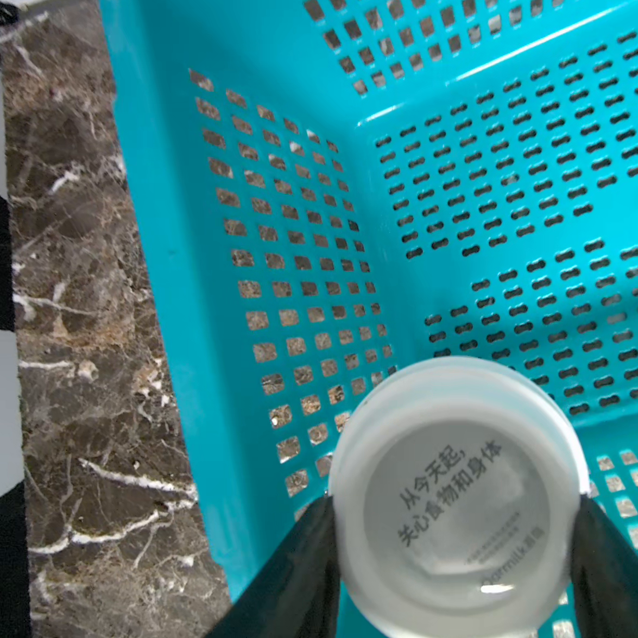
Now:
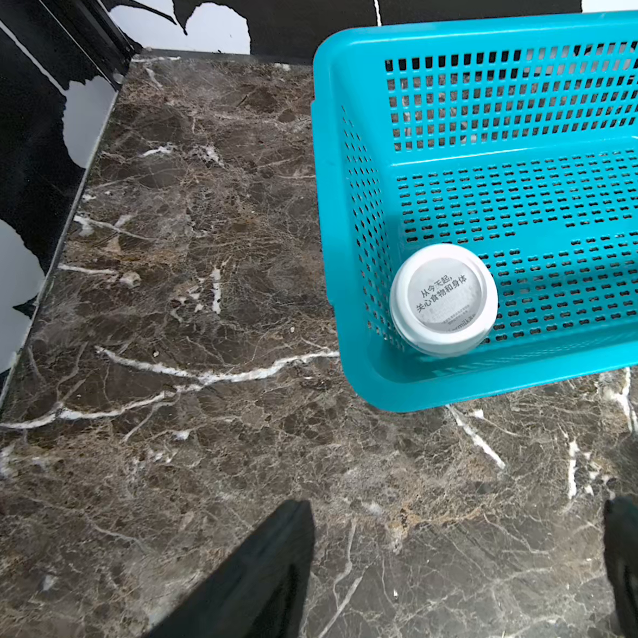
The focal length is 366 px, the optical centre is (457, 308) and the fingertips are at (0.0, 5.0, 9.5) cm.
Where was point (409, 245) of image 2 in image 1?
[411, 265]
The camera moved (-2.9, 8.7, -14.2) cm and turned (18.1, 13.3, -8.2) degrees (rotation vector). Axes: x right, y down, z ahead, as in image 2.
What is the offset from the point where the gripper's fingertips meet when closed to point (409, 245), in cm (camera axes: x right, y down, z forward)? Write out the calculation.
Same point in image 1: (411, 265)
Lens distortion: small
Corrected for the turn = (411, 265) rotated by (-18.1, -13.3, 8.2) degrees = (318, 370)
Parallax in y = 370 - 245 = 125 px
Pixels from centre = 370 - 308 = 62 px
Depth = (focal length * move down - pixels from centre * move ahead) / parallax = (366 * 8.7 - 62 * (-14.2)) / 125 = (3184.2 - (-880.4)) / 125 = 4064.6 / 125 = 32.5 cm
Right of the camera ~ -4.3 cm
Down from the camera ~ -5.2 cm
Offset = (right, down, depth) - fingertips = (-4.3, -5.2, 32.5) - (0.0, 5.0, 9.5) = (-4.3, -10.2, 23.0) cm
Would closing now pinch that exact spot? no
